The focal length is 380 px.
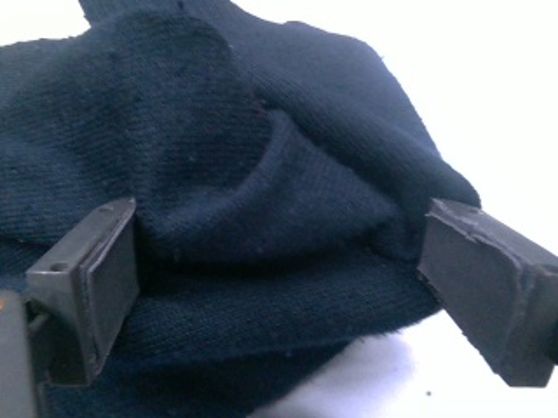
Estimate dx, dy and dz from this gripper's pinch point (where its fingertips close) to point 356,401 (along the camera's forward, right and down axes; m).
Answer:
(0.012, 0.024, 0.056)

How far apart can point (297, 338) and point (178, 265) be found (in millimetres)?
33

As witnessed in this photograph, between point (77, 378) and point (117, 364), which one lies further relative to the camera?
point (117, 364)

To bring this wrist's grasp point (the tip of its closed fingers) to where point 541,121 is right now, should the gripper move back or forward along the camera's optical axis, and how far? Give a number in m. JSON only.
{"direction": "forward", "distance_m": 0.116}

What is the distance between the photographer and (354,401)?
4.89 inches

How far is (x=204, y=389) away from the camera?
0.10m

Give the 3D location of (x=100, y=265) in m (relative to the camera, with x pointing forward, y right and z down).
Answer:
(0.071, -0.035, 0.011)

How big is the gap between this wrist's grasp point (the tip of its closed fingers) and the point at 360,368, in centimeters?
5.8

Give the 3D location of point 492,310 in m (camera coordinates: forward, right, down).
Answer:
(0.077, 0.042, 0.020)

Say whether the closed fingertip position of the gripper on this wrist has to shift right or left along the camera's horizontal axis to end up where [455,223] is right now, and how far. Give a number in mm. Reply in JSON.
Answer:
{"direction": "right", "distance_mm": 39}

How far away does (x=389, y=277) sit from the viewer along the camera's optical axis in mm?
98

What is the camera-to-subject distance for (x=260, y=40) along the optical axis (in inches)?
4.76

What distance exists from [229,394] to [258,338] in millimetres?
25

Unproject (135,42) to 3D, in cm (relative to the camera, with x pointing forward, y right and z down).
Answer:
(9.3, -3.6, -4.2)

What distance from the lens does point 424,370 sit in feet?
0.43

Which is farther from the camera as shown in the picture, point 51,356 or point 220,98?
point 220,98

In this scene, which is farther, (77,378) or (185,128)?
(185,128)

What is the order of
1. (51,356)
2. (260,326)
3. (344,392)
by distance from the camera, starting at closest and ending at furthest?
(51,356) < (260,326) < (344,392)

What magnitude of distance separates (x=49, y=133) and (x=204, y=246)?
0.06 m

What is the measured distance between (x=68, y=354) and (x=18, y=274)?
0.145ft

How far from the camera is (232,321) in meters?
0.09

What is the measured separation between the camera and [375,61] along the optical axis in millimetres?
126

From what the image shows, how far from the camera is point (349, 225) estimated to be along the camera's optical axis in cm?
9.4

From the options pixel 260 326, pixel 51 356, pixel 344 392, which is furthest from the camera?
pixel 344 392

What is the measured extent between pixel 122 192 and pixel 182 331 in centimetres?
3.8

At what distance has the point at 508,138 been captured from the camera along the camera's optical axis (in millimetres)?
219
